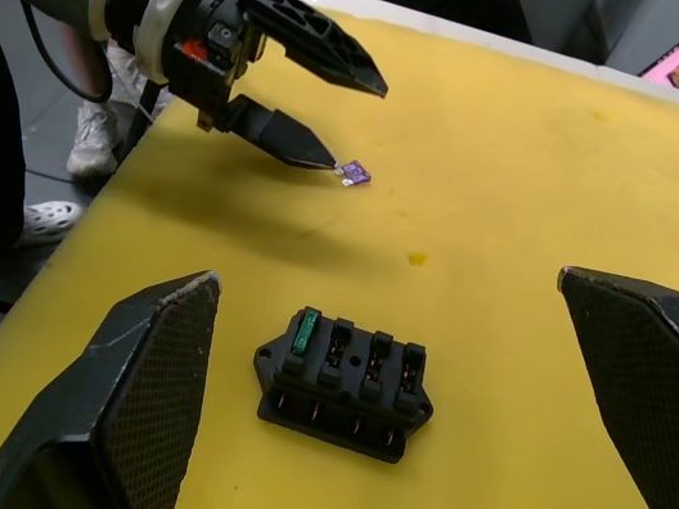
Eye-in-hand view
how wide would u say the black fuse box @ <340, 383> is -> 47 mm.
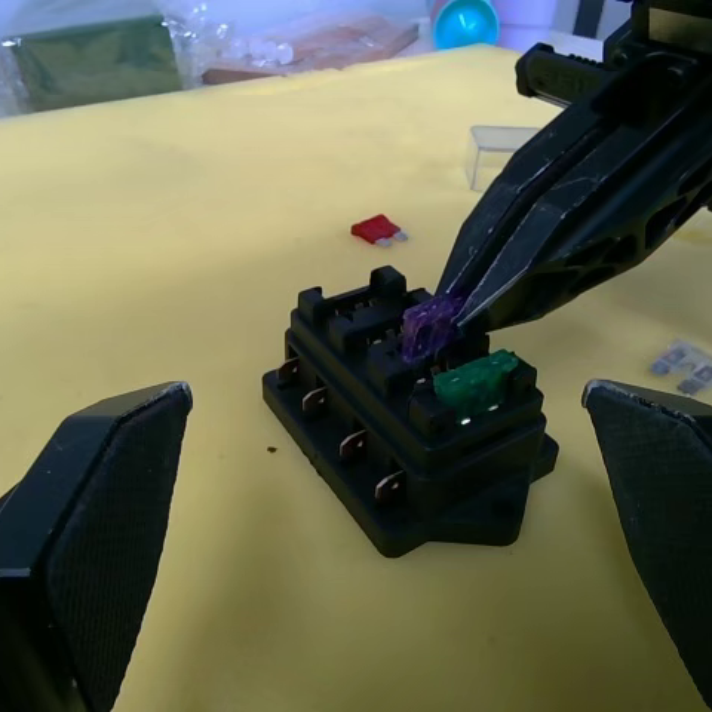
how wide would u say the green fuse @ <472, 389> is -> 11 mm.
